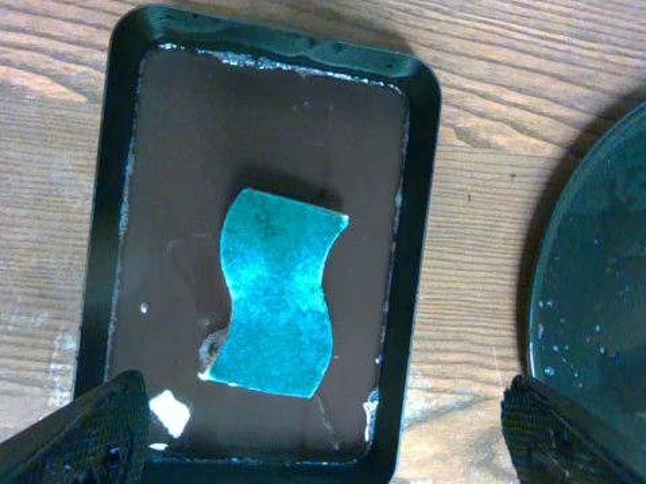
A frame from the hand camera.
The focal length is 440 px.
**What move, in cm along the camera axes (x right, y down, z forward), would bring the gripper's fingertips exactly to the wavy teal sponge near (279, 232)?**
(-2.8, -4.0, 16.6)

